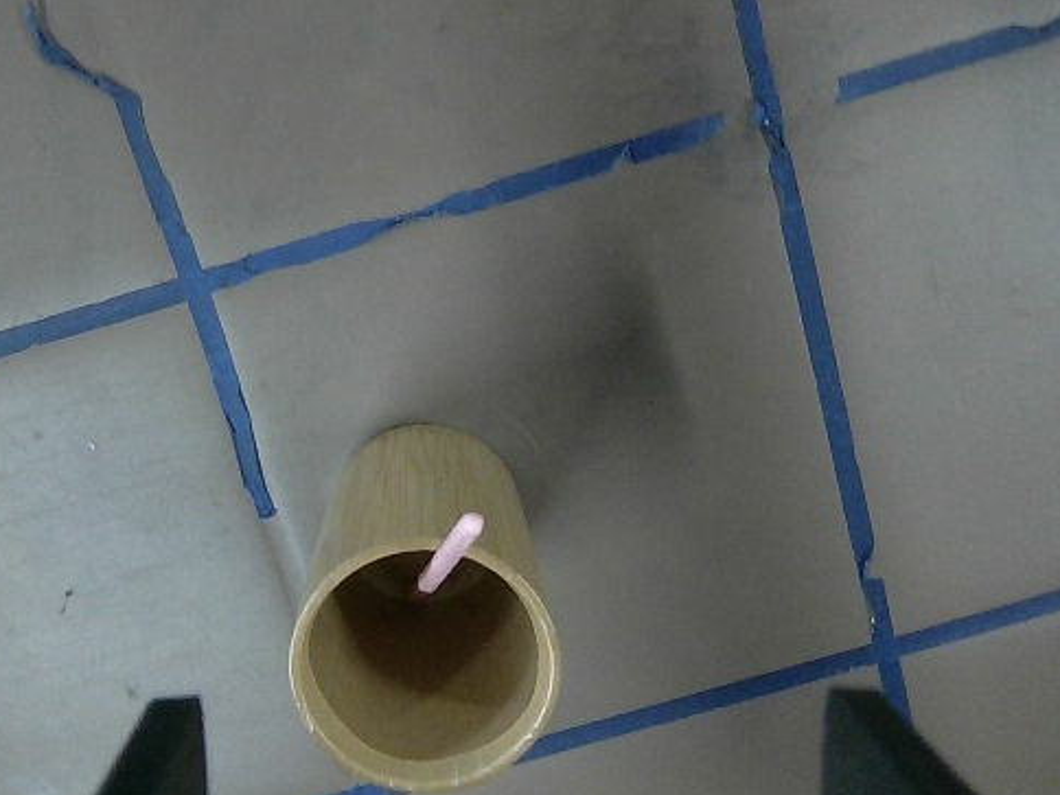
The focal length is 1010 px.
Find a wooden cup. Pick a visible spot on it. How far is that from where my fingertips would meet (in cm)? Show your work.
Where the fingertips would meet: at (510, 721), depth ~ 16.0 cm
Wooden cup: at (425, 693), depth ~ 35.3 cm
Ahead = object depth - fingertip depth = 35.3 - 16.0 = 19.3 cm
Right of the fingertips ~ -1.7 cm
Down from the fingertips ~ 6.3 cm
Distance = sqrt(ahead**2 + right**2 + down**2) = sqrt(19.3**2 + (-1.7)**2 + 6.3**2) = 20.4 cm
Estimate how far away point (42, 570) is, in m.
0.427
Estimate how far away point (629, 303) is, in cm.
41.0
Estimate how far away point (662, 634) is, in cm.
43.8
